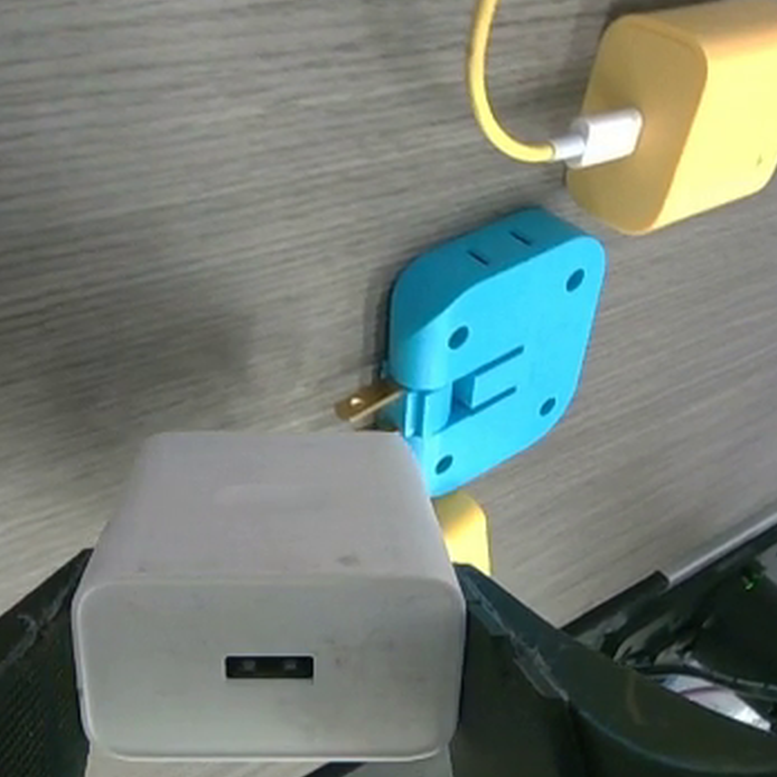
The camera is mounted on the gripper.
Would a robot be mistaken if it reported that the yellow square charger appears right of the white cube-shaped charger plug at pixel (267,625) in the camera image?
No.
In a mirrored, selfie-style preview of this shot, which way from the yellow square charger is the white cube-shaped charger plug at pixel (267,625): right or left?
Right.
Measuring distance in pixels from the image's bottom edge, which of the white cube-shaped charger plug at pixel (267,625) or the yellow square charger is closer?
The white cube-shaped charger plug.
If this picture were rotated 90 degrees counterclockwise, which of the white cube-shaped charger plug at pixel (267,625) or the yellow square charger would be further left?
The yellow square charger.
